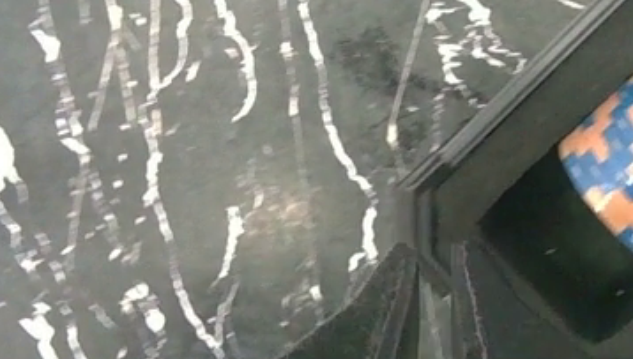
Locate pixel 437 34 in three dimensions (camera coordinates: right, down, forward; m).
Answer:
(0.035, -0.042, 0.219)

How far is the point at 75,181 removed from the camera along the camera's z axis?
0.294m

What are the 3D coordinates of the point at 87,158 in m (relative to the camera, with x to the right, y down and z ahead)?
(-0.079, -0.008, 0.288)

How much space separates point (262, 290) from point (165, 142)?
2.38 inches

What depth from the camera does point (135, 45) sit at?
0.266 metres

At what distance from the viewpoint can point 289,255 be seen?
0.864 ft

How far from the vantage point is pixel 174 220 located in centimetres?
28.0

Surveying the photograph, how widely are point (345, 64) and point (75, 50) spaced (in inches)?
3.95

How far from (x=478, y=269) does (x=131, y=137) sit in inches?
7.09

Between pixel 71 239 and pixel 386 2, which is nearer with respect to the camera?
pixel 386 2

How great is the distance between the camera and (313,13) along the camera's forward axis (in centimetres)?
23.4

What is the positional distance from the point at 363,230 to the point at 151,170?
0.080 meters

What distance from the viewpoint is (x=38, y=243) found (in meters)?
0.311

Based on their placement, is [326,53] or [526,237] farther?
[326,53]

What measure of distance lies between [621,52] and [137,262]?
0.199 m

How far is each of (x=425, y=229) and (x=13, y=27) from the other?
7.09 inches

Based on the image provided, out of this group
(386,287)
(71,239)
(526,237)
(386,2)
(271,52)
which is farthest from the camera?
(71,239)

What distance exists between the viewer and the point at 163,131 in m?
0.271

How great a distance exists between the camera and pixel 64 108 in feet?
0.940

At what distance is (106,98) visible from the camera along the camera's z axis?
277 millimetres

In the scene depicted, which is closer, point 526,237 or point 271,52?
point 526,237

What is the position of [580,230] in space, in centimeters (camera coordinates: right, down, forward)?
(6.0, 1.2, 16.8)

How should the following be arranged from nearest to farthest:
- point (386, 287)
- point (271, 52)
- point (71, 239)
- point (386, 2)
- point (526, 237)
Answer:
1. point (386, 287)
2. point (526, 237)
3. point (386, 2)
4. point (271, 52)
5. point (71, 239)
